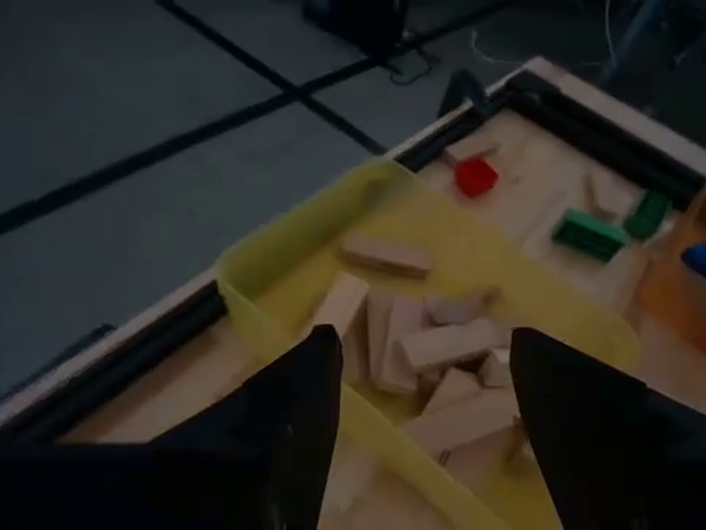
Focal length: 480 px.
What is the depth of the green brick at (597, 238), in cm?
48.0
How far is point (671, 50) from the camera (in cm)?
290.9
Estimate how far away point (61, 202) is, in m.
1.392
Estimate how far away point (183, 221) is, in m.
1.446
